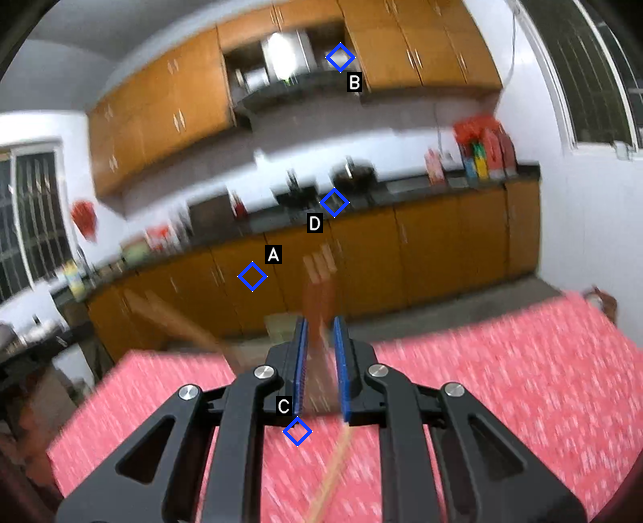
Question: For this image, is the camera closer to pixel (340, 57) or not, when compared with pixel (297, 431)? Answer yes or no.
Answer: No.

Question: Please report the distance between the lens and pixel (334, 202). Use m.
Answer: 1.52

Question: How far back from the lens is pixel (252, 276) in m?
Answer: 1.50

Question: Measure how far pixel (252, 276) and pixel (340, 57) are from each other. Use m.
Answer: 1.84

